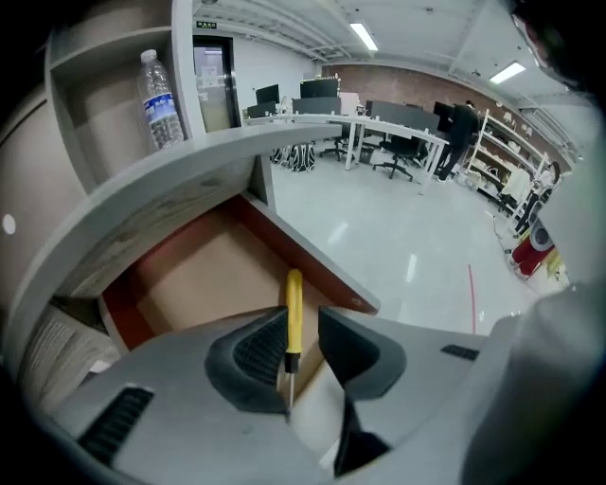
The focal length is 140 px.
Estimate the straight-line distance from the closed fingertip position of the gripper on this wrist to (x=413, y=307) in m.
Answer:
0.995

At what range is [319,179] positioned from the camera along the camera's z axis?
174.7 cm

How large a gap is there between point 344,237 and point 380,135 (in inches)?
157.55

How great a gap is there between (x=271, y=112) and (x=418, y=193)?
8.776ft

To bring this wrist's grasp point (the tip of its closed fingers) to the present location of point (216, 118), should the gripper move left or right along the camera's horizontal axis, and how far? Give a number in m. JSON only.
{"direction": "left", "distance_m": 1.645}

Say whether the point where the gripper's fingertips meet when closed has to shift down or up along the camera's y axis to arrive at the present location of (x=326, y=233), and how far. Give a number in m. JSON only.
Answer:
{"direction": "up", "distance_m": 0.102}

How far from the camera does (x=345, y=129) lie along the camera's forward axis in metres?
1.889

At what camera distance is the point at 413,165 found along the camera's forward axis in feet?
8.333

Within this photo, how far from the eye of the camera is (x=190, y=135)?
219mm

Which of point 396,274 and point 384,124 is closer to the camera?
point 396,274

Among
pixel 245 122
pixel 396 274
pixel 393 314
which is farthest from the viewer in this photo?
pixel 245 122

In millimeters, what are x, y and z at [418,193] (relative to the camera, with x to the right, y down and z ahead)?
(1620, -645, 1632)

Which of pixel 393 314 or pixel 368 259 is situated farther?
pixel 368 259

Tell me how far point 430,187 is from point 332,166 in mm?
1701

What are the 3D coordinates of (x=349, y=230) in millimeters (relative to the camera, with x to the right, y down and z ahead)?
(381, -74, 1142)

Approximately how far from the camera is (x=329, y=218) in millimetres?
1235

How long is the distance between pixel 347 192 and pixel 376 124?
3.237 ft

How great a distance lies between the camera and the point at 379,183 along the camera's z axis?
1.743 meters

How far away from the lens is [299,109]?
5.641 feet

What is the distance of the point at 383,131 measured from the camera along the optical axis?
1.392 m

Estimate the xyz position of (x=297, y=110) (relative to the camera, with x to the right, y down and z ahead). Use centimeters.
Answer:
(-8.9, -198.7, 174.4)

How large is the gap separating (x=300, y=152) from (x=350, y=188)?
2.691 feet

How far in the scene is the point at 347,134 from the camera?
1.939 metres

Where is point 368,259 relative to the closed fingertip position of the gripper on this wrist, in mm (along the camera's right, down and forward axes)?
(457, 86, 851)

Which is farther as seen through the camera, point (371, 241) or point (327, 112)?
point (327, 112)

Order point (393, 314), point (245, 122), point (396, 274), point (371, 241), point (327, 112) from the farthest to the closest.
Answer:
point (245, 122), point (327, 112), point (371, 241), point (396, 274), point (393, 314)

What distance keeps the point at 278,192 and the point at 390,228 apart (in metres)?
1.189
